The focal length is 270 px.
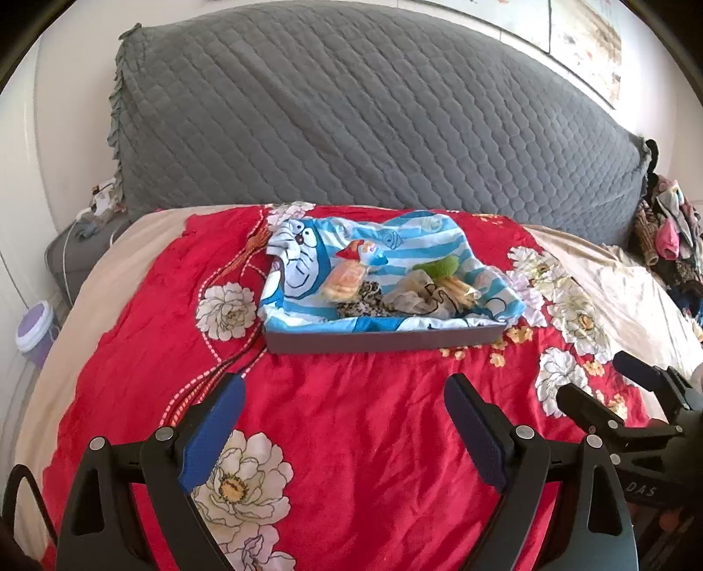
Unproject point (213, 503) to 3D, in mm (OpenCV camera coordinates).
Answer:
(-121, 181, 171)

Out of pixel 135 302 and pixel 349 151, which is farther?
pixel 349 151

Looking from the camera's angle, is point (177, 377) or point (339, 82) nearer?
point (177, 377)

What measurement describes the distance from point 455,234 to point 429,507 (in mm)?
407

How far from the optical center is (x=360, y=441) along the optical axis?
234mm

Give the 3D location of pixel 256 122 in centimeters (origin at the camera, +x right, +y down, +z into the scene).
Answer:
(-21.1, -41.4, 50.5)

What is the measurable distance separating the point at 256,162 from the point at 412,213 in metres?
0.388

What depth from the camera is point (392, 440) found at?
23.4cm

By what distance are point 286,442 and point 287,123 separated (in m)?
0.621

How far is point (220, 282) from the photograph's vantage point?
0.359 metres

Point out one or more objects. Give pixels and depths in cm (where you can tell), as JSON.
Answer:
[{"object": "blue striped cartoon cloth", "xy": [307, 259], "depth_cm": 41.8}, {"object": "purple-lidded bin", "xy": [34, 327]}, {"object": "crumpled beige pouch", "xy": [412, 297], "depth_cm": 32.2}, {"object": "shallow grey tray", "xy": [382, 341], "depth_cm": 30.3}, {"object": "grey quilted headboard", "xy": [373, 118], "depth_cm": 53.2}, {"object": "red flowered bedspread", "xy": [352, 417], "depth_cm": 25.3}]

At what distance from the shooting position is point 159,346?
0.269 meters

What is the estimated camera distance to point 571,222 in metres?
0.715

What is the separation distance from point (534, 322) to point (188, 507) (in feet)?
1.422

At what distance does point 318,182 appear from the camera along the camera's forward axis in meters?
0.609

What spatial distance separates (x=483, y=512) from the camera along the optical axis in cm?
17.0

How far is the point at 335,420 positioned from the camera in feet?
0.820
